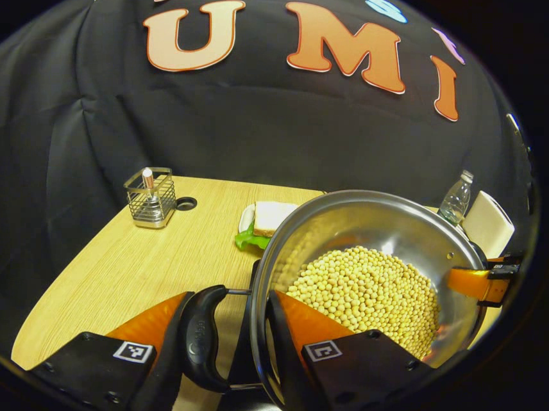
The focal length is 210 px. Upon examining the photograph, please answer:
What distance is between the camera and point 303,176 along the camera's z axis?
62.9 cm

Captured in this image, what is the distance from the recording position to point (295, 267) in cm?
20.2

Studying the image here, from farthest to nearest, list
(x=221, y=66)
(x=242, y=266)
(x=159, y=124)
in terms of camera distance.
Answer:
(x=159, y=124), (x=221, y=66), (x=242, y=266)

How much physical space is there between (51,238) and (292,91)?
81.6 cm

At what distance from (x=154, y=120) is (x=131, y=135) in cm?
10.5

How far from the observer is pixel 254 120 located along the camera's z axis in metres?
0.515

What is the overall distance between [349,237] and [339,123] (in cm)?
41.7

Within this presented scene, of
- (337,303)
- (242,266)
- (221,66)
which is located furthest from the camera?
(221,66)

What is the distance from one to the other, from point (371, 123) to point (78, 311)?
830 mm

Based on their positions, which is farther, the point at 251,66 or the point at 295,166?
the point at 295,166

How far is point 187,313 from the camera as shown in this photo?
0.099 metres

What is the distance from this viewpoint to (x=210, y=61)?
387 mm

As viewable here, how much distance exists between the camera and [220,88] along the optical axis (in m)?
0.450

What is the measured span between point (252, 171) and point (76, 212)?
1.877 feet

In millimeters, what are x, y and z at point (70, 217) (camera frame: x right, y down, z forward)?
(-571, 42, 365)

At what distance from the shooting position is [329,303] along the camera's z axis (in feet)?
0.575

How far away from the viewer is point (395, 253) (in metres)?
0.235

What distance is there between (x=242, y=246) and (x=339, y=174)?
41.5 cm

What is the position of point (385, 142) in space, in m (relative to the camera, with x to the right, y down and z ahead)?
(0.359, -0.214, 0.549)

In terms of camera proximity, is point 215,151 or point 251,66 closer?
point 251,66

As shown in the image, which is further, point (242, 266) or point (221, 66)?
point (221, 66)

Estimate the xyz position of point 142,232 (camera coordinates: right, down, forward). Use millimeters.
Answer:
(-273, 68, 363)

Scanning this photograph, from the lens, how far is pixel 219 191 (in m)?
0.547
